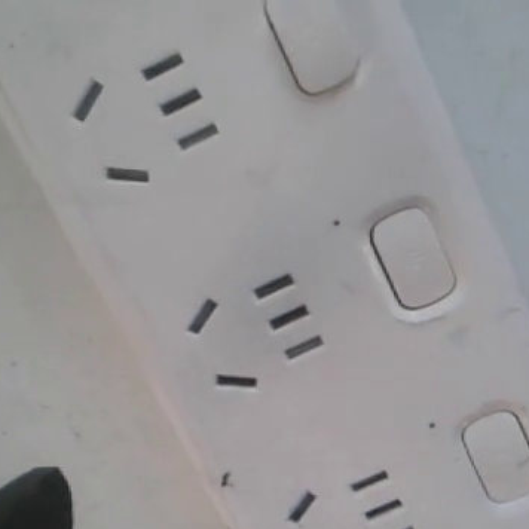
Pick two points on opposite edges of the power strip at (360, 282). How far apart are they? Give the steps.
True size: about 7.0 cm
Edges: (159, 393), (486, 214)
Size in the image = sqrt((486 - 159)^2 + (393 - 214)^2) = 373 px
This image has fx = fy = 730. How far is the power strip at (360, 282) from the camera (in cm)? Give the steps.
Depth = focal length * true size / size in the image = 730 * 7.0 / 373 = 13.7 cm
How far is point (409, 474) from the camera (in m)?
0.14
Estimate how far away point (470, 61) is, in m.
0.15
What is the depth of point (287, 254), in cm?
13.3
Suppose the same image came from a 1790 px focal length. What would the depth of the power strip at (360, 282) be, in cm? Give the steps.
Depth = focal length * true size / size in the image = 1790 * 7.0 / 373 = 33.6 cm
